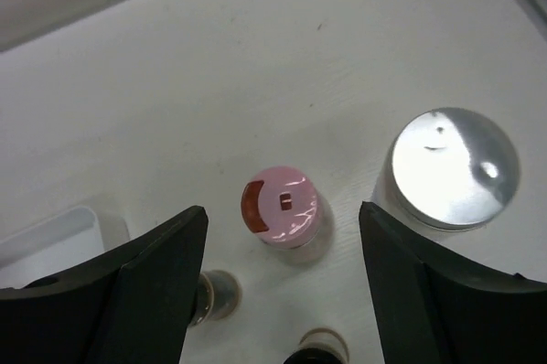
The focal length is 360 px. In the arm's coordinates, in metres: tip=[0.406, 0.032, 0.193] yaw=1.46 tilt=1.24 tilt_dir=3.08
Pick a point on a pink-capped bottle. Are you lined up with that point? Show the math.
Pink-capped bottle: pixel (285, 210)
Spot straight below the gripper: (302, 237)
Offset right in the picture: about -0.009 m
Offset up in the picture: about 0.015 m
Picture right, in the arm's axes = (cos(yaw), sin(yaw)) = (cos(1.46), sin(1.46)) = (0.111, 0.994)
Picture up, in the arm's axes = (-sin(yaw), cos(yaw)) = (-0.994, 0.111)
Move = offset right * picture right + offset up * picture up = -0.009 * (0.111, 0.994) + 0.015 * (-0.994, 0.111) = (-0.016, -0.007) m
New position = tip + move = (0.406, 0.032) + (-0.016, -0.007) = (0.390, 0.025) m
Length of the move = sqrt((-0.016)^2 + (-0.007)^2) = 0.017 m
Lined up (within 0.02 m)? 0.017 < 0.02, so yes
